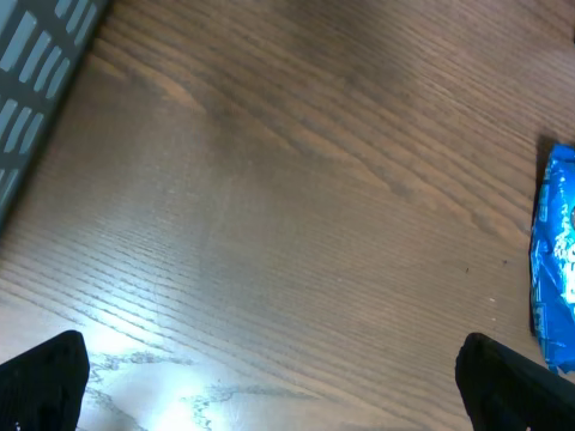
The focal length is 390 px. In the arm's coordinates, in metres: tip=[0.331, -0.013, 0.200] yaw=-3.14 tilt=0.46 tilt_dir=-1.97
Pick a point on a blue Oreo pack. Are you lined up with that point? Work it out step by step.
Blue Oreo pack: at (567, 249)
Going straight down, the gripper lands at: (216, 252)
Gap right in the picture ≈ 0.296 m
Gap up in the picture ≈ 0.001 m
Picture right, in the arm's axes = (cos(yaw), sin(yaw)) = (cos(-3.14), sin(-3.14)) = (-1.000, -0.002)
Picture up, in the arm's axes = (-sin(yaw), cos(yaw)) = (0.002, -1.000)
Move = gap right × picture right + gap up × picture up = 0.296 × (-1.000, -0.002) + 0.001 × (0.002, -1.000) = (-0.296, -0.002) m
New position = tip + move = (0.331, -0.013) + (-0.296, -0.002) = (0.035, -0.015) m
Distance to move = √((-0.296)² + (-0.002)²) = 0.296 m
Lined up (within 0.02 m)? 0.296 ≥ 0.02, so no
